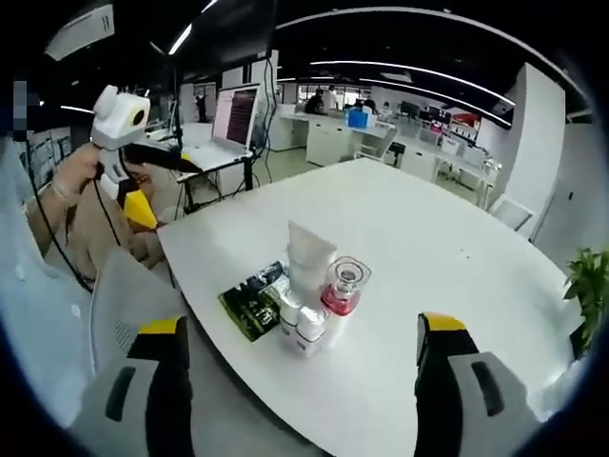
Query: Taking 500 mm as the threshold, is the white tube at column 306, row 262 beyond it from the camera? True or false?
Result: false
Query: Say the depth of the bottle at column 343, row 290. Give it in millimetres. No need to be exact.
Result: 190
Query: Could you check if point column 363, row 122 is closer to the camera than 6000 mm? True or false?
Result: true
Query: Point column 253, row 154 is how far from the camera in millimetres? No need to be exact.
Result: 633
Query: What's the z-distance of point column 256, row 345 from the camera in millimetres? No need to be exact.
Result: 261
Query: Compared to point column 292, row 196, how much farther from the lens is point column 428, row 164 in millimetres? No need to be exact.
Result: 1244
